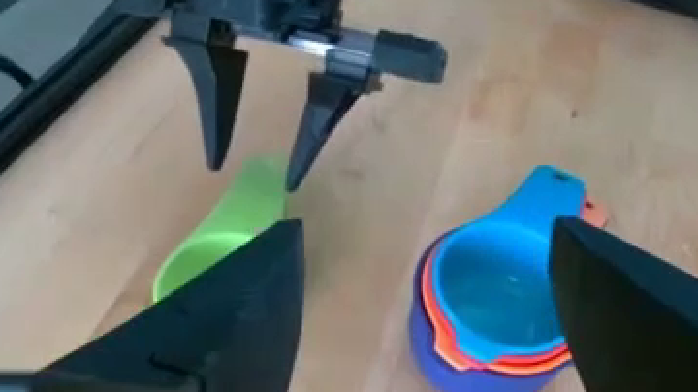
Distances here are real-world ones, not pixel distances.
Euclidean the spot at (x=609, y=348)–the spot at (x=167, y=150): 14.8 inches
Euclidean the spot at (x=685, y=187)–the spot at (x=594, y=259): 15.8 inches
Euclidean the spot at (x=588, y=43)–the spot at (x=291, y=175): 12.9 inches
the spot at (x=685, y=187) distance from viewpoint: 17.1 inches
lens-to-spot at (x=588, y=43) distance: 21.1 inches
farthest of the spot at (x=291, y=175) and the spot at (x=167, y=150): the spot at (x=167, y=150)
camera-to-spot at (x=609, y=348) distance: 3.4 inches
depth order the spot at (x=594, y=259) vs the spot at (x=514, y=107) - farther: the spot at (x=514, y=107)
